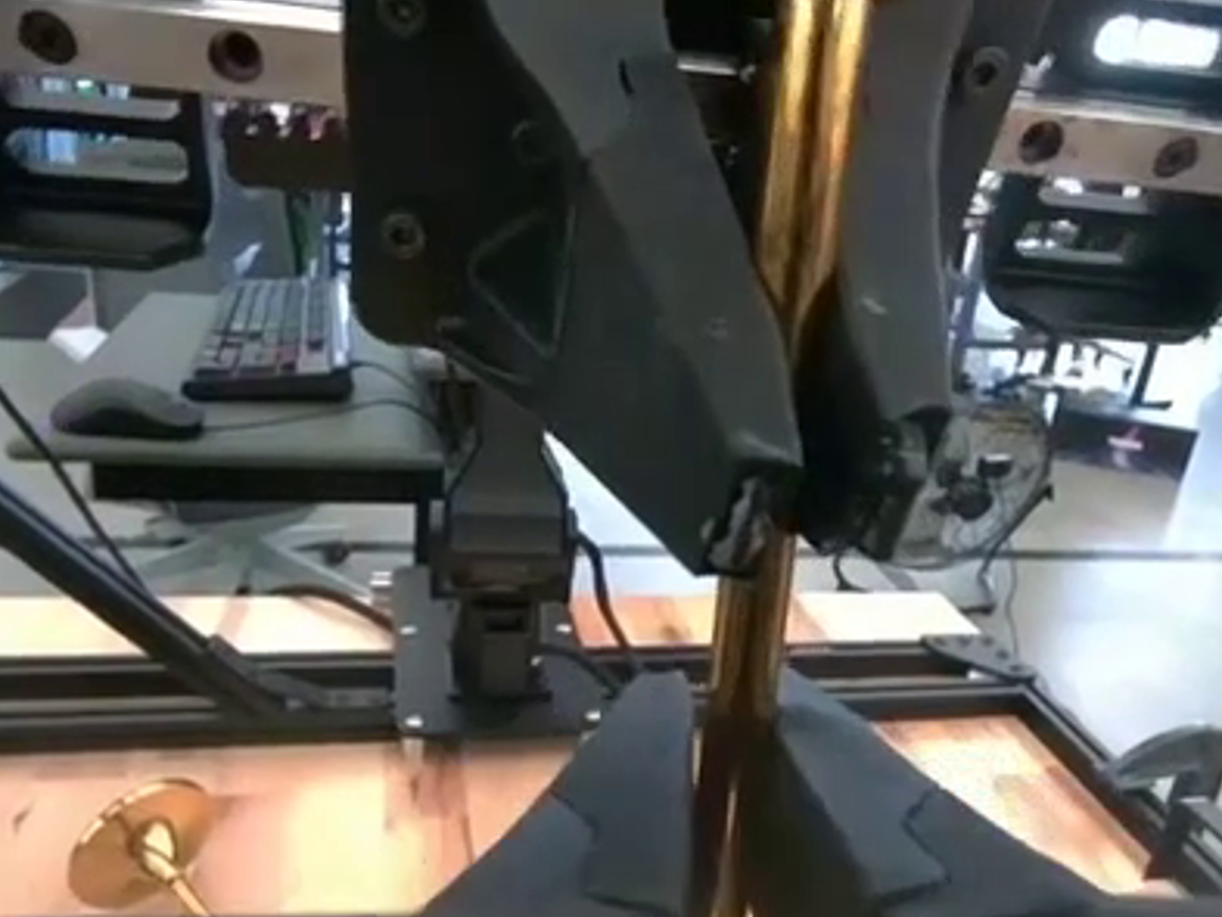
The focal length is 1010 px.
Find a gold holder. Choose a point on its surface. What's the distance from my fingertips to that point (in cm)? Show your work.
Where the fingertips would meet: at (715, 706), depth ≈ 10.9 cm
Gold holder: at (144, 837), depth ≈ 45.2 cm
Forward = object depth - fingertip depth = 45.2 - 10.9 = 34.3 cm
Right of the fingertips ≈ -22.3 cm
Down from the fingertips ≈ 11.8 cm
Distance = √(forward² + right² + down²) = √(34.3² + (-22.3)² + 11.8²) = 42.6 cm
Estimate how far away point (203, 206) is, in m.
0.134
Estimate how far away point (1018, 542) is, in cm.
338.2
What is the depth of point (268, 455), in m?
0.862
